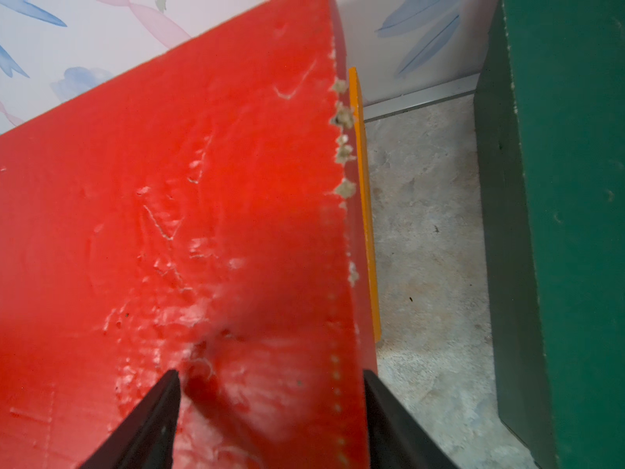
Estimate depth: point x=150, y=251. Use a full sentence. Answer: The distance between the lens and point x=150, y=251 is 10.0 cm.
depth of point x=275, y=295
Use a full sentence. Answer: The camera sees point x=275, y=295 at a depth of 8.7 cm.
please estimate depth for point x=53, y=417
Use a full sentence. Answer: Seen from the camera, point x=53, y=417 lies at a depth of 11.3 cm.
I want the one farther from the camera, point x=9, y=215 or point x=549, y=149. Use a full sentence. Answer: Depth comparison of point x=9, y=215 and point x=549, y=149: the farther is point x=549, y=149.
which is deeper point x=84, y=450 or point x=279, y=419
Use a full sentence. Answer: Ranking point x=84, y=450 and point x=279, y=419 by depth, the farther comes out as point x=84, y=450.
